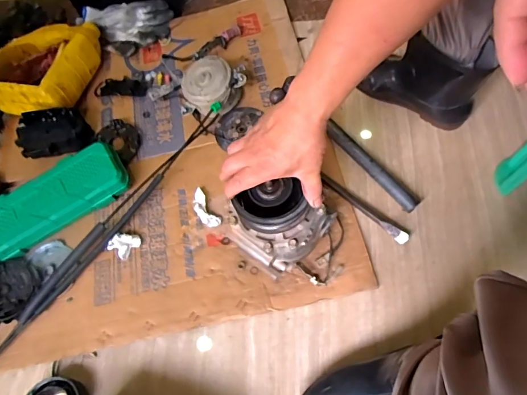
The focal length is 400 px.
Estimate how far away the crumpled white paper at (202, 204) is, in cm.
68.0
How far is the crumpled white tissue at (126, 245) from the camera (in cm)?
66.1
